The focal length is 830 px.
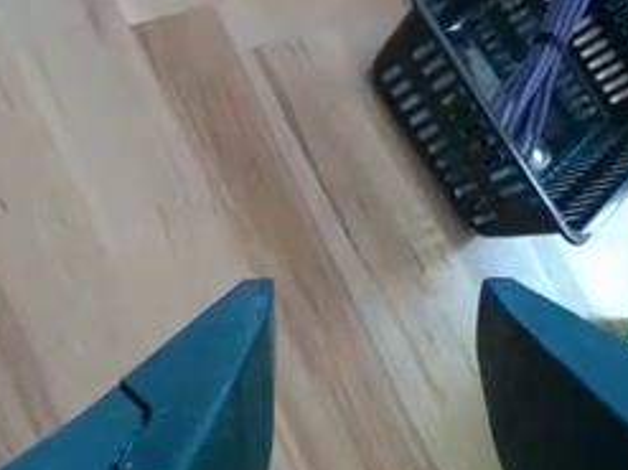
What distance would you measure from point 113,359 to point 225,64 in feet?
0.386

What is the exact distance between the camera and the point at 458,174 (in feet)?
1.091

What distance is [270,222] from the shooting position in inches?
11.77

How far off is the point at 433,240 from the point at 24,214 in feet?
0.534

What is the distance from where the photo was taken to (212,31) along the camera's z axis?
30.8 centimetres

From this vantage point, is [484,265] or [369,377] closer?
[369,377]

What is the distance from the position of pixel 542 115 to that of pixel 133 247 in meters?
0.192

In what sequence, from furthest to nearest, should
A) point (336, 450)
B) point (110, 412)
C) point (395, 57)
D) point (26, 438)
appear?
point (395, 57) > point (336, 450) > point (26, 438) > point (110, 412)

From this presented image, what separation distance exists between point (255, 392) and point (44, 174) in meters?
0.193

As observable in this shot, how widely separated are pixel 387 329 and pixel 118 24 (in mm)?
149

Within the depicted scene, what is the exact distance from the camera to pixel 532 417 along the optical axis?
0.288ft

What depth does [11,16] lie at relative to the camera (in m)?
0.266

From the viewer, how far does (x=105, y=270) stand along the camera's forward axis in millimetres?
261

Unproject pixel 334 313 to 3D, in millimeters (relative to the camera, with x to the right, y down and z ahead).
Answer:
(7, 28, 303)

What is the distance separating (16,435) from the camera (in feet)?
0.770

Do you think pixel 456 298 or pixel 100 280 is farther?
pixel 456 298

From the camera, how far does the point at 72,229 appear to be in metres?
0.258

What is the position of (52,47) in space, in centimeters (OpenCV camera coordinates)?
(-8.8, -6.3, 27.1)

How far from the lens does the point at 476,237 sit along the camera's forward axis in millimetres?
352

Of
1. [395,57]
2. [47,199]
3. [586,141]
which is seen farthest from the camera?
[586,141]

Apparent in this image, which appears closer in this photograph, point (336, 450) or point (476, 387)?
point (336, 450)

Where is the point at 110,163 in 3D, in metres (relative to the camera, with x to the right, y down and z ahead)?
(-0.067, -0.024, 0.271)

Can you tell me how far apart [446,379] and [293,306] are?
2.80 inches
